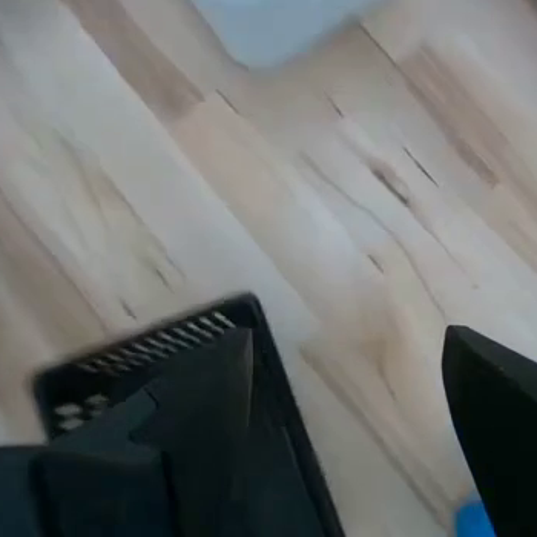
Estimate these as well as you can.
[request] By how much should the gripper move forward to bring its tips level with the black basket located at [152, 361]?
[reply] 12.8 cm or so.
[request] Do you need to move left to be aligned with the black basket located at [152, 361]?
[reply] yes
